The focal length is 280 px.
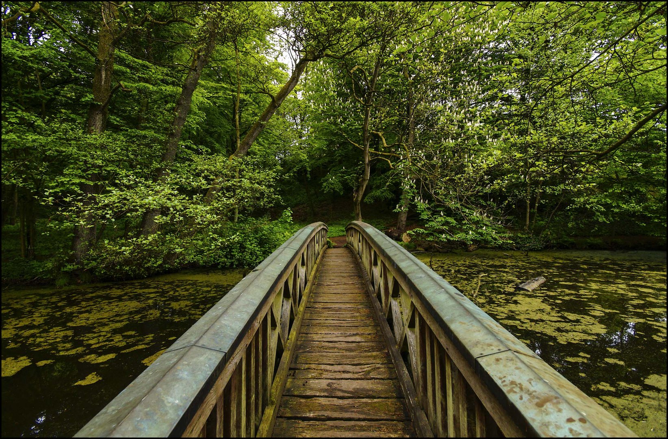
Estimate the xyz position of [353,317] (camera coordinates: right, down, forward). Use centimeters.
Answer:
(25, 125, 358)

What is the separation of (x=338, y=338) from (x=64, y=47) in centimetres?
1135

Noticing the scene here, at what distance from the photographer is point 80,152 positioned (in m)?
6.44

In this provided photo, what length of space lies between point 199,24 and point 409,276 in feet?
30.4

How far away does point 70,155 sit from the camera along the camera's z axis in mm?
6672

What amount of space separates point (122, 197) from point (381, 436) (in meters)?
6.63

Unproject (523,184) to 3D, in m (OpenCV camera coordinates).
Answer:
(7.15, -1.33, 10.55)

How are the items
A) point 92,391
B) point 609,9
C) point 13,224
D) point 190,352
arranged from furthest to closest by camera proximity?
point 13,224 → point 92,391 → point 609,9 → point 190,352

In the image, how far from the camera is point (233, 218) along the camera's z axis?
13.4m

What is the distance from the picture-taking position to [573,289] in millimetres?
6660

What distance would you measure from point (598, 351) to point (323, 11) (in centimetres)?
885

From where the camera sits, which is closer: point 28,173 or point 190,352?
point 190,352

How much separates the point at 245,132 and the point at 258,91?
611 centimetres

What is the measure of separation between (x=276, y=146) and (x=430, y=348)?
13852mm

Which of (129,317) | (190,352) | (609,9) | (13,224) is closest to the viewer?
(190,352)

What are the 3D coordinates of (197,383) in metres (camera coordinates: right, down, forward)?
(-0.45, 0.54, 0.92)

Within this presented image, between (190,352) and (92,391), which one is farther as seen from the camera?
(92,391)

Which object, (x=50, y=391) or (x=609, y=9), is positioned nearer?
(x=609, y=9)

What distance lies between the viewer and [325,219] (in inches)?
810

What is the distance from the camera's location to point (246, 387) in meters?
1.62

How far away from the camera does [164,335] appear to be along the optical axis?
5.23m

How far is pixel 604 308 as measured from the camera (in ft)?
18.1

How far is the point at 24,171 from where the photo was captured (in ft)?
25.8
